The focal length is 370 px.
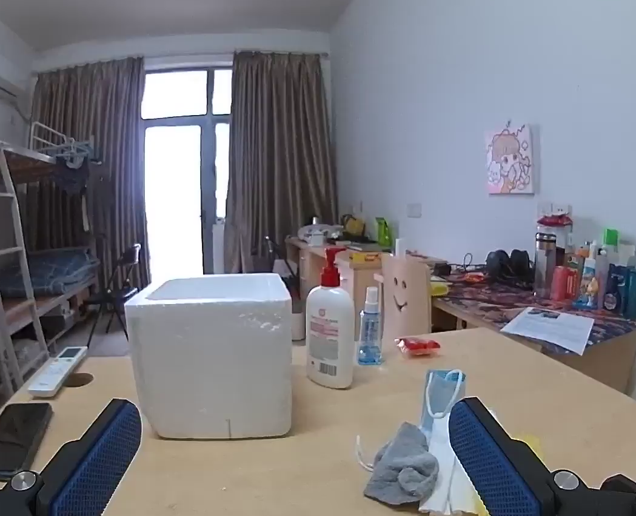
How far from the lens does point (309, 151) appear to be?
3.79 m

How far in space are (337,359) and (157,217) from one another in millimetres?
3622

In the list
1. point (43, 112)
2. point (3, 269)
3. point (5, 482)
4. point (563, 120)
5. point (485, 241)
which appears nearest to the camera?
point (5, 482)

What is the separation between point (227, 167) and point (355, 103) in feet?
4.87

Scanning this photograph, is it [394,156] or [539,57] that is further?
[394,156]

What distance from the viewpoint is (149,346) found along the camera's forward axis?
34.4 cm

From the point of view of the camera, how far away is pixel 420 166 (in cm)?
223.2

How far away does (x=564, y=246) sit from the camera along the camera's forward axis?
44.26 inches

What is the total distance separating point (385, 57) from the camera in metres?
2.54

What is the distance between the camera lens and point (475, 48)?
1560 millimetres

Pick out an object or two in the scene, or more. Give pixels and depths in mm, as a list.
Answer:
- open white foam box (212,361): 358 mm
- black phone (11,440): 281 mm
- sock (404,466): 288 mm
- white remote (57,369): 471 mm
- blue spray bottle (369,327): 601 mm
- red packet (419,346): 629 mm

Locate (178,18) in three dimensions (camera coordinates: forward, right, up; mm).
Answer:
(3079, -1367, 2517)

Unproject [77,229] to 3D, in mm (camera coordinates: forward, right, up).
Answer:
(3234, -2433, 340)

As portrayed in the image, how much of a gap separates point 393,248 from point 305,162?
162.8 centimetres

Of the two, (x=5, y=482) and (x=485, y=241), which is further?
(x=485, y=241)

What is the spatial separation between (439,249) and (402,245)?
0.22m

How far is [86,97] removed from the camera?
311.0 cm

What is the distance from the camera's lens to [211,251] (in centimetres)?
381.9
